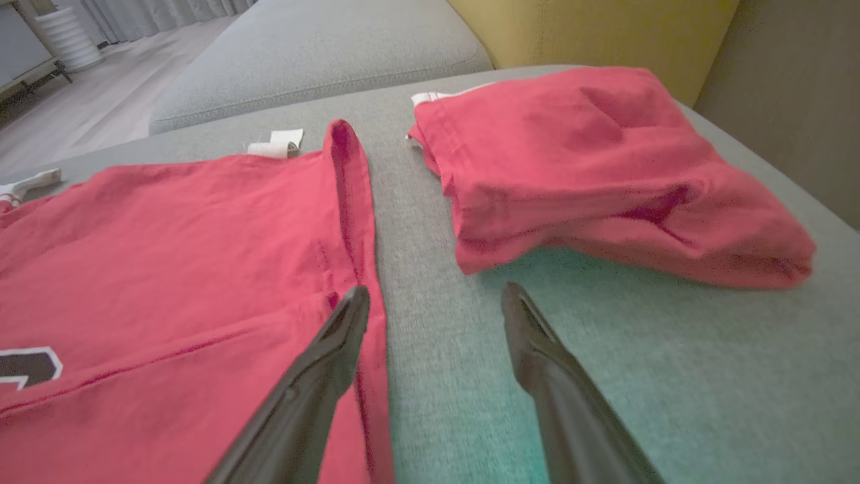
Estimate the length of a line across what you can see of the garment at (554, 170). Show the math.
True size ~ 15.5 cm
Edge pixels: (427, 164), (757, 181)
Apparent size = sqrt((757 - 427)**2 + (181 - 164)**2) = 330 px
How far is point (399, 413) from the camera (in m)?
0.12
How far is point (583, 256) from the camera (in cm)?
16.0
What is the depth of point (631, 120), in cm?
17.4
